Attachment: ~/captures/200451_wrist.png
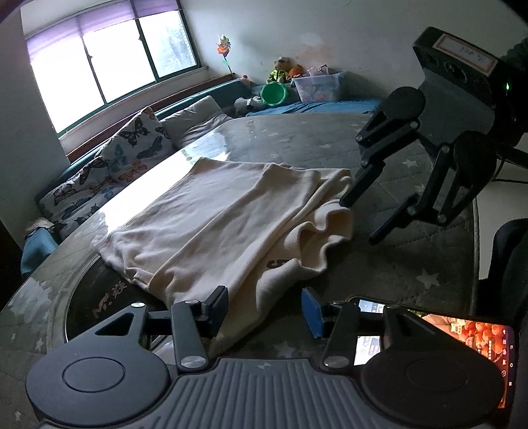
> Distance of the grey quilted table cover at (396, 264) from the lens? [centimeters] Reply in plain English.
The grey quilted table cover at (396, 264) sits about 19.6 centimetres away.
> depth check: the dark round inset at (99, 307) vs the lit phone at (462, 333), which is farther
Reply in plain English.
It would be the dark round inset.
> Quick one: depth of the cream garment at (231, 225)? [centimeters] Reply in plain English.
That's 28.2 centimetres.
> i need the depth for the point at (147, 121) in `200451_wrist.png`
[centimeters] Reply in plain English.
Maybe 168.0 centimetres.
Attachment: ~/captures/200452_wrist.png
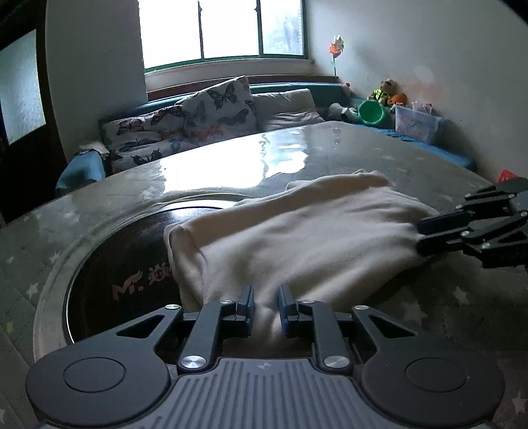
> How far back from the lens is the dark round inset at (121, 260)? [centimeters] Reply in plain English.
The dark round inset at (121, 260) sits about 23.6 centimetres away.
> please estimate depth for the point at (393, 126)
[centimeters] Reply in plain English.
Somewhere near 182.9 centimetres.
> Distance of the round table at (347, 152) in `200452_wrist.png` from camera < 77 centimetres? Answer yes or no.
Yes
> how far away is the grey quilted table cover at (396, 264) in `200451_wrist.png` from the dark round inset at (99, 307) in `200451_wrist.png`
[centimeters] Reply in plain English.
I'd say 34.7 centimetres.
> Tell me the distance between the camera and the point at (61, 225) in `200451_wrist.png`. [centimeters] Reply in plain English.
Around 123.4 centimetres.
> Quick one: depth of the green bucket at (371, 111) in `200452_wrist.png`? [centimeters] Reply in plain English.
The depth is 192.8 centimetres.
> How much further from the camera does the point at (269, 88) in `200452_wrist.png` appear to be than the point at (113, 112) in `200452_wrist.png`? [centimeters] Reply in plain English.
44.4 centimetres behind.
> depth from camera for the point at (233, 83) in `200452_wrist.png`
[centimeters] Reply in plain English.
Roughly 164.0 centimetres.
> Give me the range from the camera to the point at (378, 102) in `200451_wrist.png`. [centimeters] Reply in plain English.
That's 160.9 centimetres.
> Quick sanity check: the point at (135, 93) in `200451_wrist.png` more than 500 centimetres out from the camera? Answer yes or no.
No
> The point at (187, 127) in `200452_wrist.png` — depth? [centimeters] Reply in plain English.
The point at (187, 127) in `200452_wrist.png` sits about 158.0 centimetres away.
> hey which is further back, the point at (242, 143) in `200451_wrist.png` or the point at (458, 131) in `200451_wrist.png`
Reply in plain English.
It would be the point at (242, 143) in `200451_wrist.png`.
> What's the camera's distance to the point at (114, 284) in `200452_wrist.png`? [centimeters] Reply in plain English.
Roughly 20.9 centimetres from the viewpoint.
